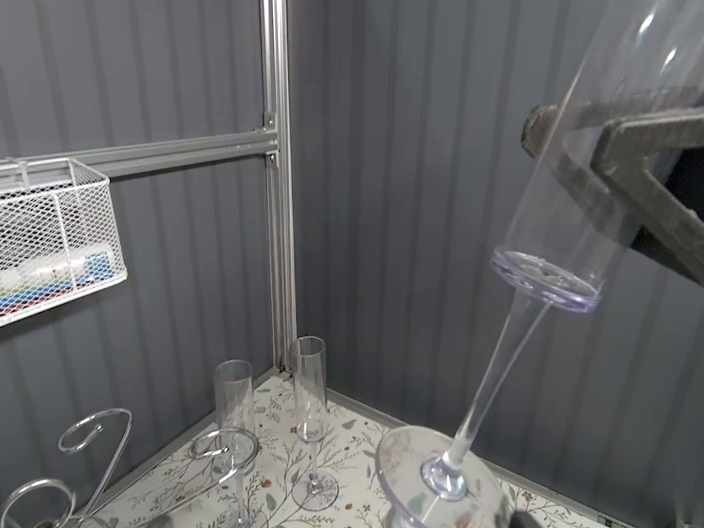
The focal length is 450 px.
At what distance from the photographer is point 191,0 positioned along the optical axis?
64.7 centimetres

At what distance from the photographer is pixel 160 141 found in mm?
645

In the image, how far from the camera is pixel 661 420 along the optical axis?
0.63 metres

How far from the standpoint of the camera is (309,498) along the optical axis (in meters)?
0.66

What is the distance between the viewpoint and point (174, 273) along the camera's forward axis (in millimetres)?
714

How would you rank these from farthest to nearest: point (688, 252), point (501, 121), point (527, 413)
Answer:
point (527, 413), point (501, 121), point (688, 252)

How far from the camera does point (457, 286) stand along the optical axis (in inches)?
28.96

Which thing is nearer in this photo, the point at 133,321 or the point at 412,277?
the point at 133,321

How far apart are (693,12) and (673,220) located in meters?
0.06

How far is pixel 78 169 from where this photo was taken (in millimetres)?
530

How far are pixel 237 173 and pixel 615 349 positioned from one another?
647 millimetres

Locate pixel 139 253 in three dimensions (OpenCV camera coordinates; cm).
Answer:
(-31.6, -1.3, 65.4)

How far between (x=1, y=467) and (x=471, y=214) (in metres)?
0.72

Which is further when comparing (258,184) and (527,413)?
(258,184)

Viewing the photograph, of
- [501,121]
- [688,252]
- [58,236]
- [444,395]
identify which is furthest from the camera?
[444,395]

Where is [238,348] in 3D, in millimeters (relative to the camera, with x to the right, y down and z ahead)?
(-230, 160, 885)

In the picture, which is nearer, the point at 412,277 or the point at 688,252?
the point at 688,252

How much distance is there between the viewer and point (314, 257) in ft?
2.91

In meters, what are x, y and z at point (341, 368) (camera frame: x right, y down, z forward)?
(-0.025, 0.209, 0.936)

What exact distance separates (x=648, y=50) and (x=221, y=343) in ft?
2.62

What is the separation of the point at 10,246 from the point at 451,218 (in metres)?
0.57

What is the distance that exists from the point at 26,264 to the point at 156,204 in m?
0.23

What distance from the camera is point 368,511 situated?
64.1 centimetres
